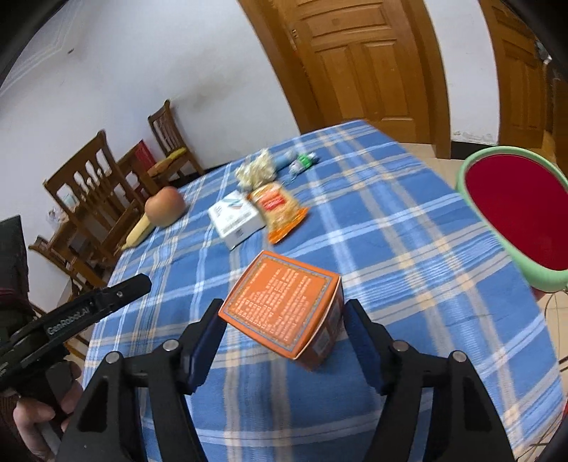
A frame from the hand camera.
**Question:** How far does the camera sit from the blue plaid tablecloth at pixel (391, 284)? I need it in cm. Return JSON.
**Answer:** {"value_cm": 14.6}

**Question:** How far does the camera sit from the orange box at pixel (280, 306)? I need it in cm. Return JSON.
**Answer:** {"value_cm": 9.6}

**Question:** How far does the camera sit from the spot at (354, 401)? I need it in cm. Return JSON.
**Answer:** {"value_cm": 10.4}

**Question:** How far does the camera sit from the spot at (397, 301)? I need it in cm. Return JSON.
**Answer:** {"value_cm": 13.6}

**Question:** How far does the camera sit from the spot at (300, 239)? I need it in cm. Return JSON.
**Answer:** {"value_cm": 21.1}

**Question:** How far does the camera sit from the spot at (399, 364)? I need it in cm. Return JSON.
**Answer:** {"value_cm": 6.2}

